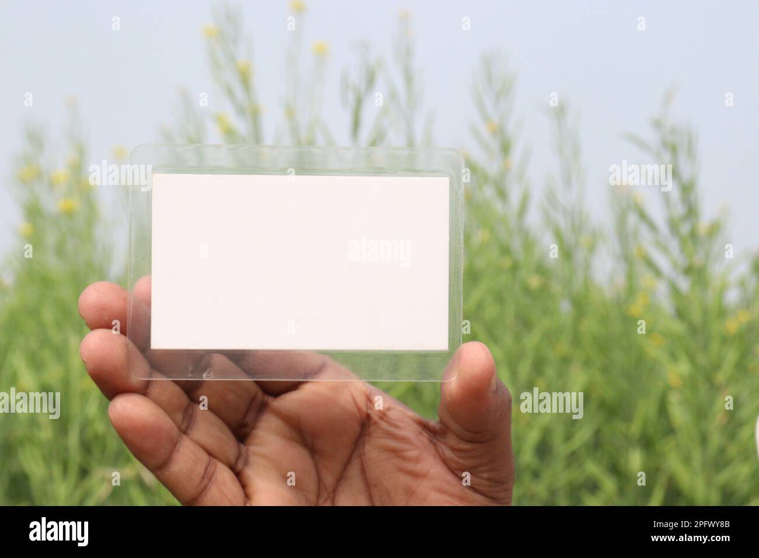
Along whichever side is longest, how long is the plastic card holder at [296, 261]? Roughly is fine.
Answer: It comes to about 96 millimeters.
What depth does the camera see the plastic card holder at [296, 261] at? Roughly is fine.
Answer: Looks like 303 millimeters.
